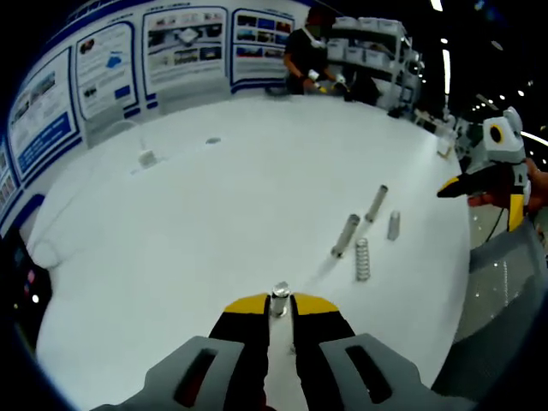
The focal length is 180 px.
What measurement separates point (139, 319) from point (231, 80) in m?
2.359

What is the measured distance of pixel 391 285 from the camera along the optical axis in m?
0.164

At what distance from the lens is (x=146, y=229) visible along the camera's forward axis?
0.665 feet

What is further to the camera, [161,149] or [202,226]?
[161,149]

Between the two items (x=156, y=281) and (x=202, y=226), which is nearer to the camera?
(x=156, y=281)

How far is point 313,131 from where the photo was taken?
0.497 m

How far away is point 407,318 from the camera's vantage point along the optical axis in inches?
5.20

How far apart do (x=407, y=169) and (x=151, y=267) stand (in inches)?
21.96

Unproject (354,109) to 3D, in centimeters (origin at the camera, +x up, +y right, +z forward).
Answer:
(64.0, 49.7, 95.3)

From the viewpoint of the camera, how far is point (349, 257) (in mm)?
194

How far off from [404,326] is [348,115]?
905 mm

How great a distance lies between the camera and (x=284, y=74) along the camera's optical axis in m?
2.085

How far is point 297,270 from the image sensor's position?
18.1 cm

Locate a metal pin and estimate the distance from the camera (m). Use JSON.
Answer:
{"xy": [280, 292], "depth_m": 0.109}

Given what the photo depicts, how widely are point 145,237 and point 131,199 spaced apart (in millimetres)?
112

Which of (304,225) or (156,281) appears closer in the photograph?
(156,281)

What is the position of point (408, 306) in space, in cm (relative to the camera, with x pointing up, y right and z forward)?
(-10.8, 14.7, 14.2)

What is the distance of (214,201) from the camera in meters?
0.250
